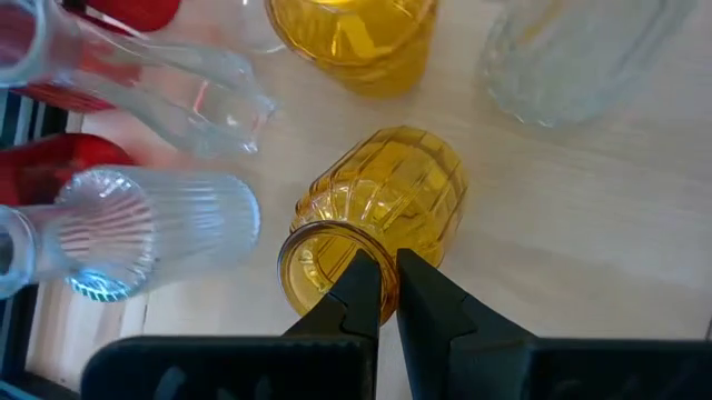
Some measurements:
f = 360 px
> whats closer to the camera point (555, 170) or point (193, 321)
Point (555, 170)
> Point (354, 281) to point (273, 226), how far? Give it in metres.
0.160 metres
> Which is nearer in depth, point (354, 281) or point (181, 47)?
Point (354, 281)
> Distance between point (193, 321) and point (555, 170) please
Give it in metres.
0.288 metres
